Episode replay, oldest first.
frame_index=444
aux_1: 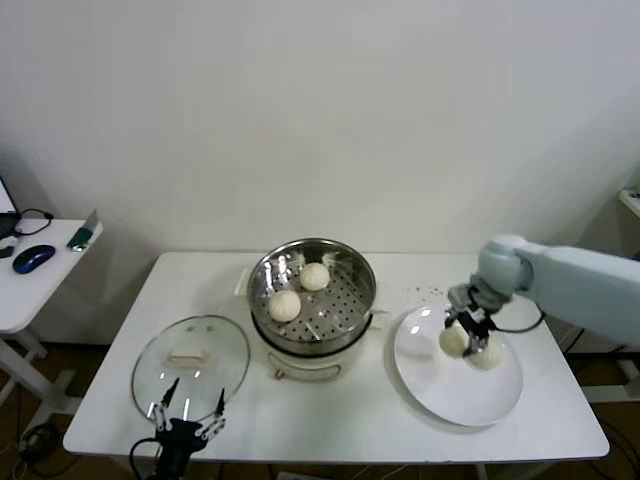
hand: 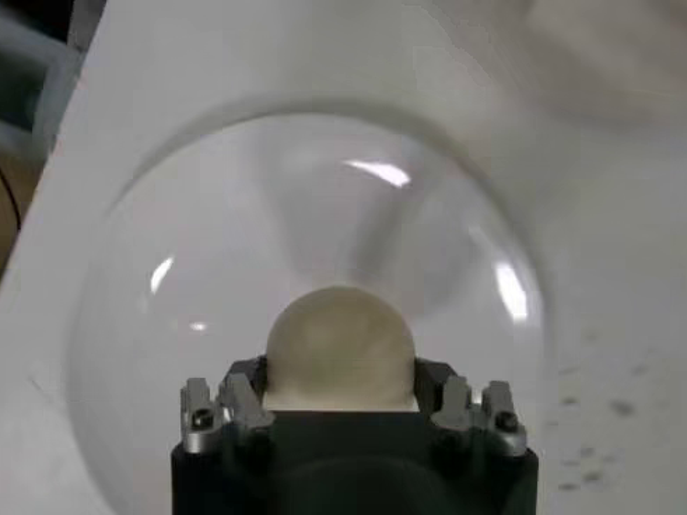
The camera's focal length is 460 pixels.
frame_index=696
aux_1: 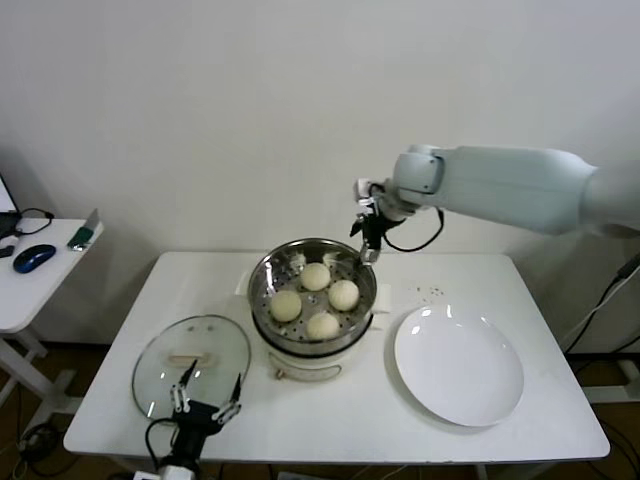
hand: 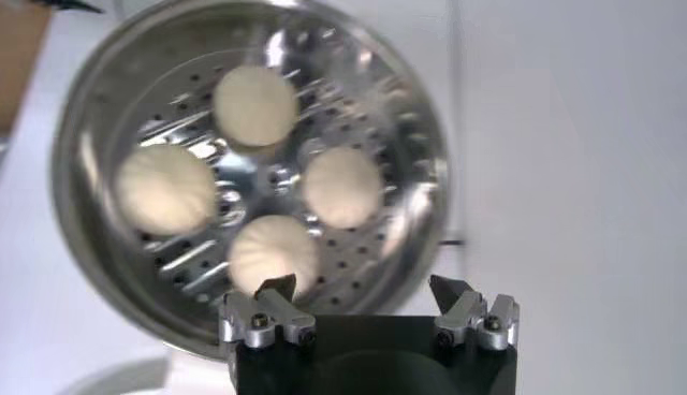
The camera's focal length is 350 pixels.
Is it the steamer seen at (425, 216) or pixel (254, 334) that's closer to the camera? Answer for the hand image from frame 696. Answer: pixel (254, 334)
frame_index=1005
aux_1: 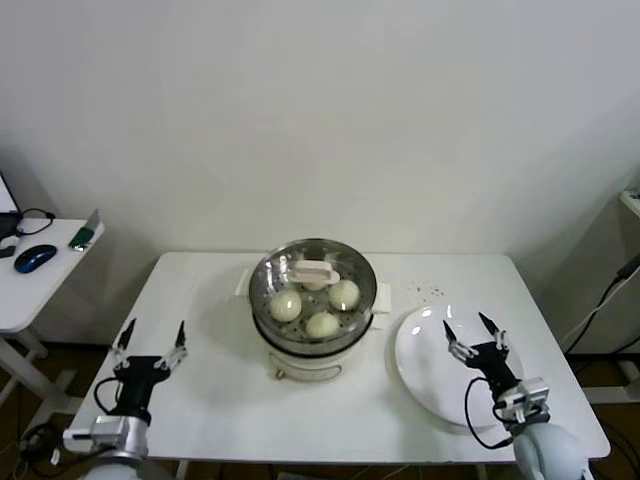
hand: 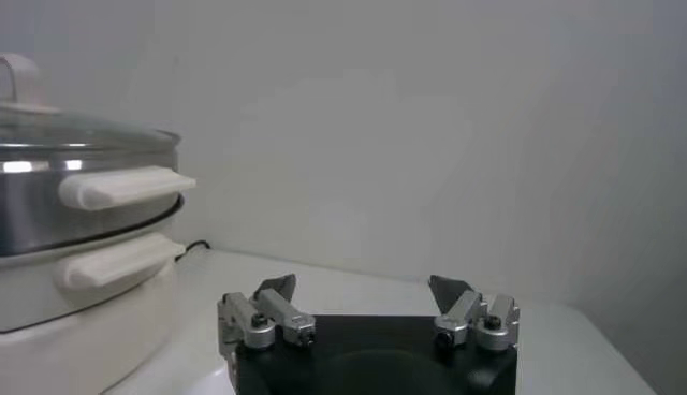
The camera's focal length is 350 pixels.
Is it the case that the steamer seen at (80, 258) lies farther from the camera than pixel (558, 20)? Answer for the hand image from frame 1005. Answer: no
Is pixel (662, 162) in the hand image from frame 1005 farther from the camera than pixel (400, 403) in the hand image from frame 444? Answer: yes
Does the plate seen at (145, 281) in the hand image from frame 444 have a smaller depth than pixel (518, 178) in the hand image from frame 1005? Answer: yes
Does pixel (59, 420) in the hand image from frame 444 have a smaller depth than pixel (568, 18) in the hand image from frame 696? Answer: yes
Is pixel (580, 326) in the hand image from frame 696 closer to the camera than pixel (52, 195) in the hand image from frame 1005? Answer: no
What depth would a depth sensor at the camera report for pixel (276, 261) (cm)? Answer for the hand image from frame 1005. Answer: 61.8 cm
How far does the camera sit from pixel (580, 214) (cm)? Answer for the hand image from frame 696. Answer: 62.3 cm
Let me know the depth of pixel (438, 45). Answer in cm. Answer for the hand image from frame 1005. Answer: 50.3 cm
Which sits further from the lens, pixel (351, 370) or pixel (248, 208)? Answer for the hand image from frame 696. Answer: pixel (248, 208)
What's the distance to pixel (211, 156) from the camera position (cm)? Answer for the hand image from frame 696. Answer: 32.8 cm
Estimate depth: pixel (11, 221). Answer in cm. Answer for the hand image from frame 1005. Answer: 22.8 cm
